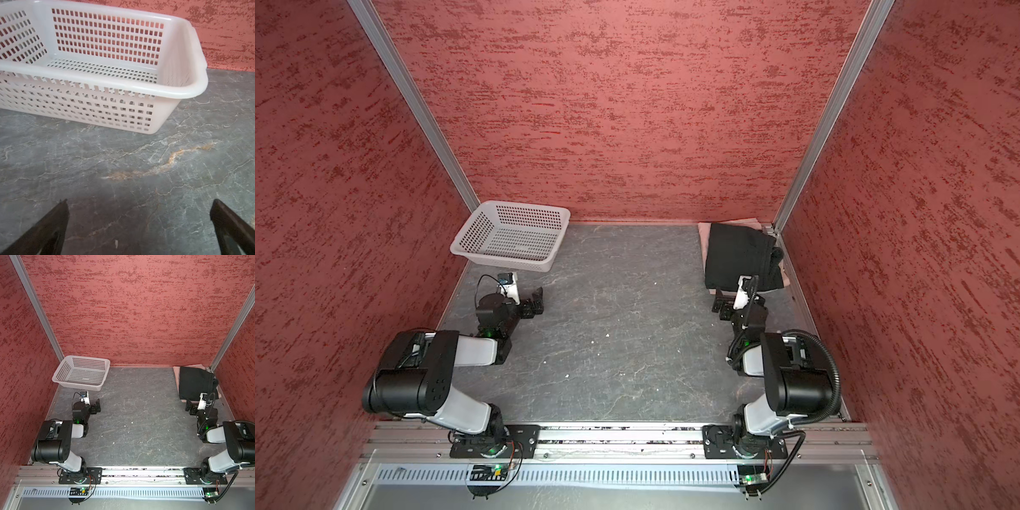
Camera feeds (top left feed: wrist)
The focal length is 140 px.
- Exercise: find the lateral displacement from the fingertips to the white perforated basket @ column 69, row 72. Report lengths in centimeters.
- 6.1 cm to the left
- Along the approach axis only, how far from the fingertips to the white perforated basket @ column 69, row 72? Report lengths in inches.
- ~3.0 in
